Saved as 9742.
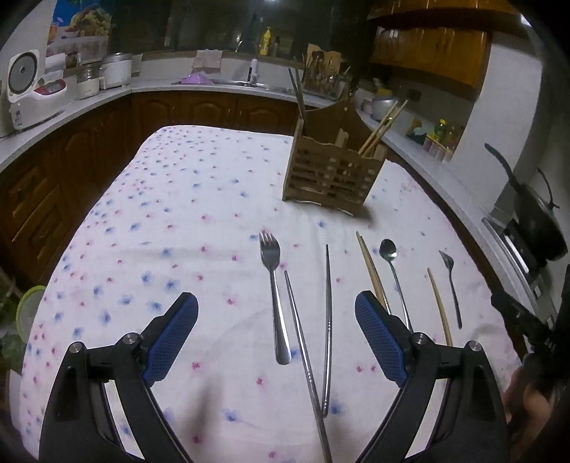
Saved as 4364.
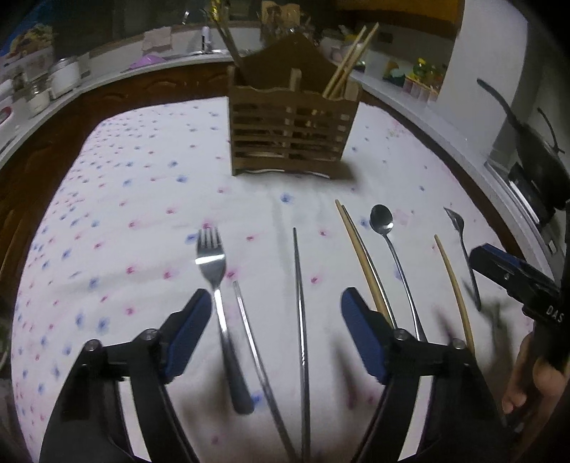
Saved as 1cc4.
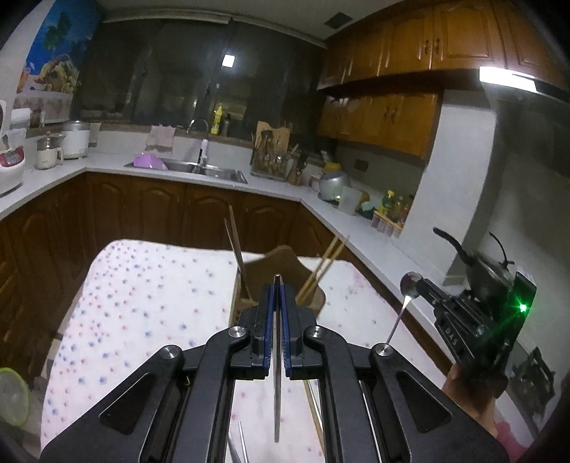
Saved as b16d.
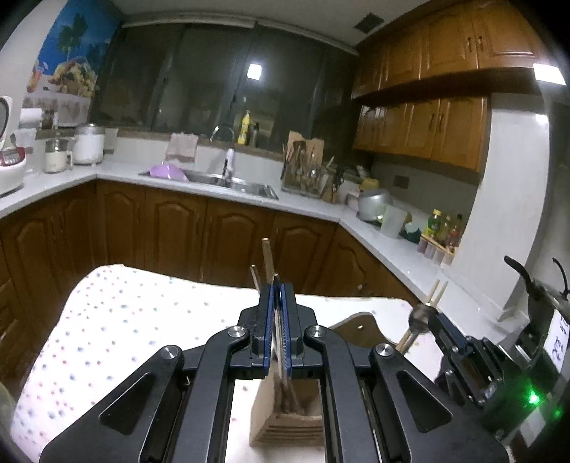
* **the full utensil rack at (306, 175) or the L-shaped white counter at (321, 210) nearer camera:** the L-shaped white counter
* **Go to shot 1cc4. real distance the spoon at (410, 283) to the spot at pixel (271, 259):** 0.224 m
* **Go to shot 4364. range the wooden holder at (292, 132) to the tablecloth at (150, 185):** 0.190 m
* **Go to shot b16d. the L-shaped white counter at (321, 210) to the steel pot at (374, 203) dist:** 0.325 m
